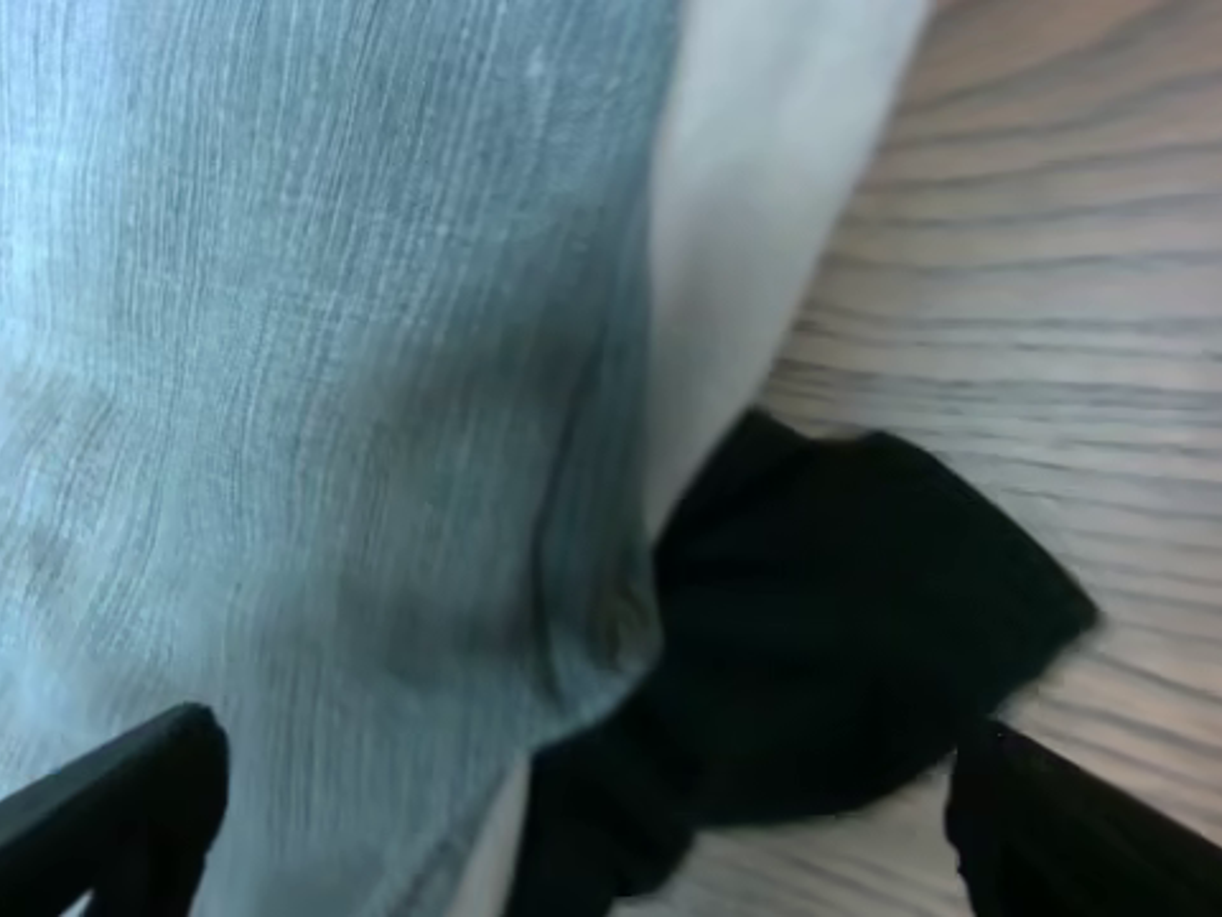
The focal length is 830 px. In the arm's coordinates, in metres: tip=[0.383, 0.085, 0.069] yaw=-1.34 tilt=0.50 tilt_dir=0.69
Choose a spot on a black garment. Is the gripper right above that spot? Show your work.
Black garment: pixel (864, 602)
Where the gripper would land: (644, 669)
Offset right in the picture: about 0.034 m
Offset up in the picture: about 0.010 m
Picture right, in the arm's axes = (cos(yaw), sin(yaw)) = (cos(-1.34), sin(-1.34)) = (0.229, -0.973)
Picture up, in the arm's axes = (-sin(yaw), cos(yaw)) = (0.973, 0.229)
Move = offset right * picture right + offset up * picture up = 0.034 * (0.229, -0.973) + 0.010 * (0.973, 0.229) = (0.018, -0.031) m
New position = tip + move = (0.383, 0.085) + (0.018, -0.031) = (0.401, 0.054) m
Distance to move = sqrt(0.018^2 + (-0.031)^2) = 0.036 m
Lined up (within 0.02 m)? 0.036 >= 0.02, so no
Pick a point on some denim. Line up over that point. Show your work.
Denim: pixel (215, 243)
Where the gripper would land: (644, 669)
Offset right in the picture: about -0.069 m
Offset up in the picture: about 0.069 m
Picture right, in the arm's axes = (cos(yaw), sin(yaw)) = (cos(-1.34), sin(-1.34)) = (0.229, -0.973)
Picture up, in the arm's axes = (-sin(yaw), cos(yaw)) = (0.973, 0.229)
Move = offset right * picture right + offset up * picture up = -0.069 * (0.229, -0.973) + 0.069 * (0.973, 0.229) = (0.051, 0.083) m
New position = tip + move = (0.383, 0.085) + (0.051, 0.083) = (0.434, 0.168) m
Distance to move = sqrt(0.051^2 + 0.083^2) = 0.097 m
Lined up already (within 0.02 m)? 0.097 >= 0.02, so no
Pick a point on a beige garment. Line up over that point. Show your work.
Beige garment: pixel (790, 64)
Where the gripper would land: (644, 669)
Offset right in the picture: about 0.021 m
Offset up in the picture: about 0.100 m
Picture right, in the arm's axes = (cos(yaw), sin(yaw)) = (cos(-1.34), sin(-1.34)) = (0.229, -0.973)
Picture up, in the arm's axes = (-sin(yaw), cos(yaw)) = (0.973, 0.229)
Move = offset right * picture right + offset up * picture up = 0.021 * (0.229, -0.973) + 0.100 * (0.973, 0.229) = (0.102, 0.002) m
New position = tip + move = (0.383, 0.085) + (0.102, 0.002) = (0.485, 0.087) m
Distance to move = sqrt(0.102^2 + 0.002^2) = 0.102 m
Lined up already (within 0.02 m)? 0.102 >= 0.02, so no
